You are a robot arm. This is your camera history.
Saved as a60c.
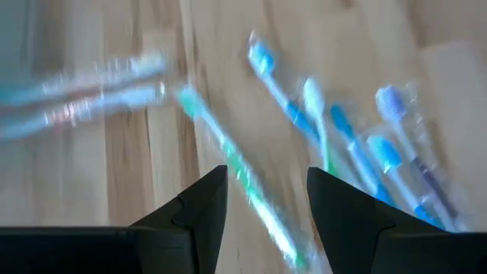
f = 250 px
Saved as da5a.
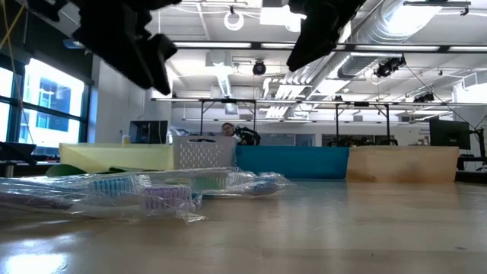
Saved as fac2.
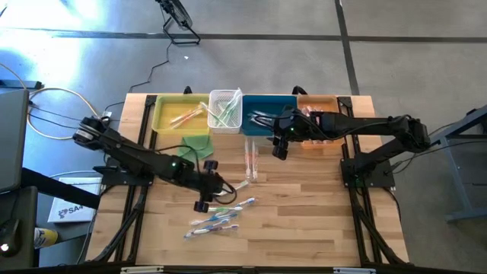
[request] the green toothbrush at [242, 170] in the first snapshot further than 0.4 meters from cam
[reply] No
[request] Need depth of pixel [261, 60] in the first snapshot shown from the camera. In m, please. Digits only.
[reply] 0.225
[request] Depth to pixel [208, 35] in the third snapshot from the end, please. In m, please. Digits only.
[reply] 0.252
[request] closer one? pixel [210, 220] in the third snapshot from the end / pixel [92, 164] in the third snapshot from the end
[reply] pixel [210, 220] in the third snapshot from the end
